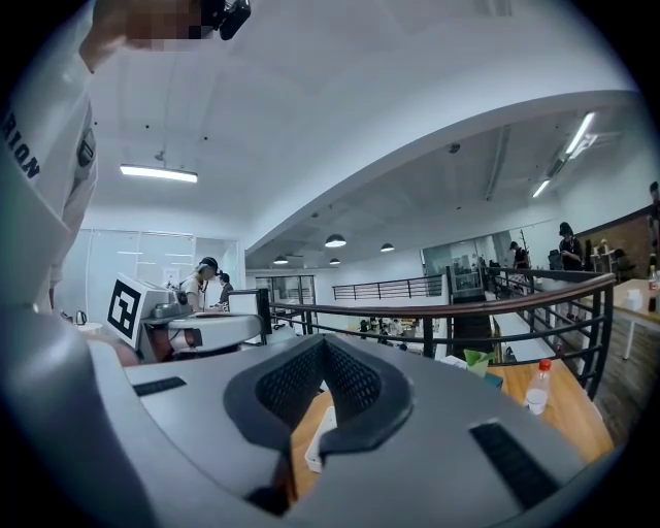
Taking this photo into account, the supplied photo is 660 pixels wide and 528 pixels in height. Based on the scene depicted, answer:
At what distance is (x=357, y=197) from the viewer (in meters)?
4.394

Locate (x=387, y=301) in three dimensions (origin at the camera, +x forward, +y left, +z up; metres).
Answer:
(6.649, -2.665, -1.876)

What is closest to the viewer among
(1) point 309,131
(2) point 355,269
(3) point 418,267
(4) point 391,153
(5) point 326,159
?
(4) point 391,153

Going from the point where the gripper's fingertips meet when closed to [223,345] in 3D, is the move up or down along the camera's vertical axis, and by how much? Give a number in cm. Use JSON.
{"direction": "down", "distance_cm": 3.8}

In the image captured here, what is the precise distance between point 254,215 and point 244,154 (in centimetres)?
127.7

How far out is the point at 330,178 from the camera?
1.513 m

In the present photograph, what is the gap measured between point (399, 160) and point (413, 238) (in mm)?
5527

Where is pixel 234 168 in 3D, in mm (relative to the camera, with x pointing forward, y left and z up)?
(2746, 1988, 1949)

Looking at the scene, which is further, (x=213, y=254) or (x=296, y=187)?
(x=213, y=254)

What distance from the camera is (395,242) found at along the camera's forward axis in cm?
627.5

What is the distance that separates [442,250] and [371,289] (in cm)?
352.8

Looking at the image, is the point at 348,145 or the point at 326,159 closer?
the point at 348,145

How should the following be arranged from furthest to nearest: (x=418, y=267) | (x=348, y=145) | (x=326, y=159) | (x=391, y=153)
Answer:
(x=418, y=267) > (x=326, y=159) > (x=348, y=145) > (x=391, y=153)

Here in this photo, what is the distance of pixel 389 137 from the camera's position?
1045 mm

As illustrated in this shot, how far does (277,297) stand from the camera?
638.6cm

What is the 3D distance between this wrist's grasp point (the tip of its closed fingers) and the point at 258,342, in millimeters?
1268

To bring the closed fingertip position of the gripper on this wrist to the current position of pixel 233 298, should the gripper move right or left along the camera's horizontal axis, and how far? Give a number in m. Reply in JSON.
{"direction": "left", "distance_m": 0.819}

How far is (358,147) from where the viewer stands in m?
1.272

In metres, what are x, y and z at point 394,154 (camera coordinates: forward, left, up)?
(1.046, -0.528, 0.844)

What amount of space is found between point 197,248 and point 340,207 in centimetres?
411.8

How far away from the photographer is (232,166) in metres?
2.671

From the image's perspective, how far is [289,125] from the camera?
204.5 cm

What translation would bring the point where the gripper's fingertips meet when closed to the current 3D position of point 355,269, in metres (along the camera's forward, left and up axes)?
(7.292, -1.311, -0.407)

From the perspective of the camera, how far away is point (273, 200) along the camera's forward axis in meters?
2.481

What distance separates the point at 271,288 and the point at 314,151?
18.659 feet

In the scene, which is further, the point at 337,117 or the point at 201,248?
the point at 201,248

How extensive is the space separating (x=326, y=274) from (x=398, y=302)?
364.4 centimetres
